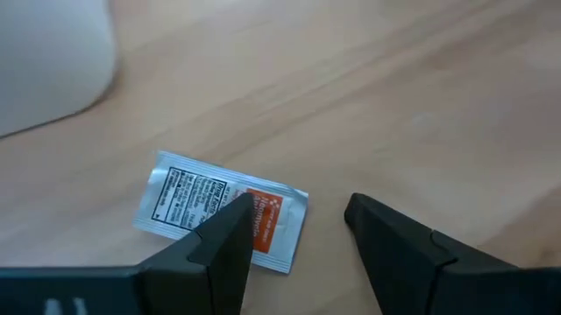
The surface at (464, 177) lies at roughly 11 centimetres from the camera.
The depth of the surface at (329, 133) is 11 centimetres.
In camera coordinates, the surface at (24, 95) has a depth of 12 centimetres.
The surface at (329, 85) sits 12 centimetres from the camera.
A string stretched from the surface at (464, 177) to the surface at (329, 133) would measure 5 centimetres.
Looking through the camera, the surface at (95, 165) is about 11 centimetres away.
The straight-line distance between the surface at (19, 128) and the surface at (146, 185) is 6 centimetres.
